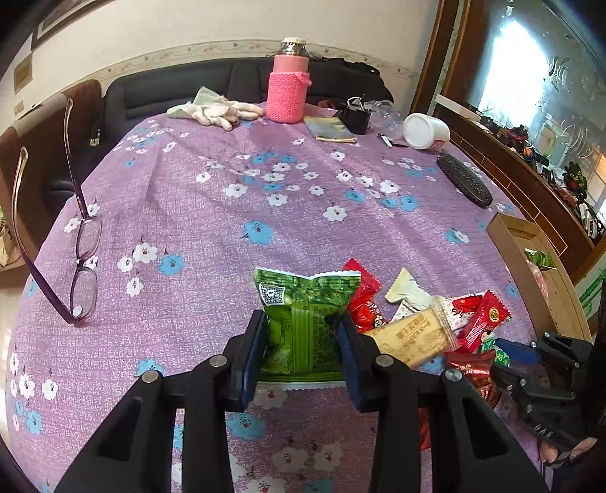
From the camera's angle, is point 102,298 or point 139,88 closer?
point 102,298

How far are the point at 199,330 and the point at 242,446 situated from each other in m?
0.085

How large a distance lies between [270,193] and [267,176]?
46 mm

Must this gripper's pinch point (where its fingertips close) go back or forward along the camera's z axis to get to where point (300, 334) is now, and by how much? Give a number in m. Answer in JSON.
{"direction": "back", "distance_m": 0.028}

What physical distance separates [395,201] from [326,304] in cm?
21.7

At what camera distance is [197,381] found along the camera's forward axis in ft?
0.207

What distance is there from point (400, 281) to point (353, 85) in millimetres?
1472

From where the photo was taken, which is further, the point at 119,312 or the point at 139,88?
the point at 139,88

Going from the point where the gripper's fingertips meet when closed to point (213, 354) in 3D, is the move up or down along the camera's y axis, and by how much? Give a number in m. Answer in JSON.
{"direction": "down", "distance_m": 0.032}

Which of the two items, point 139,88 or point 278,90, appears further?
point 139,88

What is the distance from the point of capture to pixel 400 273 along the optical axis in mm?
189

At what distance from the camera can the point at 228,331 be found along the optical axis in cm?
15.2

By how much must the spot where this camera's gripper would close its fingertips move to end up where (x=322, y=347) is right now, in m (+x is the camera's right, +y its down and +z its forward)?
(0.010, 0.009, -0.028)

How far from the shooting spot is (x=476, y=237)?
26.9 centimetres

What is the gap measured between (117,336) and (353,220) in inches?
9.69

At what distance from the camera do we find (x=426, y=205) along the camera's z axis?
0.289 meters

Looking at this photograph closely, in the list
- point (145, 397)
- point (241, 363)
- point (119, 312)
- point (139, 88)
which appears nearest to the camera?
point (145, 397)

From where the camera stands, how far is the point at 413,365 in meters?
0.134

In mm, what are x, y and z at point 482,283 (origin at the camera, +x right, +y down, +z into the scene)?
(204, 32, 203)

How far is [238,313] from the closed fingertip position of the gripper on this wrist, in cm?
5.6

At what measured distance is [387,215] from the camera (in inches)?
9.94

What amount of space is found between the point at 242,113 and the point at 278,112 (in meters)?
0.075

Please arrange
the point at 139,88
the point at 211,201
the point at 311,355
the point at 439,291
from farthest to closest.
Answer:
the point at 139,88 → the point at 211,201 → the point at 439,291 → the point at 311,355

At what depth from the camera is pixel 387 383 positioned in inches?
2.64

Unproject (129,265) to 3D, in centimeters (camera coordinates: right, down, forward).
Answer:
(-15.3, 0.9, 16.6)

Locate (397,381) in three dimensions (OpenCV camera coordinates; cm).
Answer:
(3.2, 4.2, 6.5)

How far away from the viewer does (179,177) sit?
0.824 feet
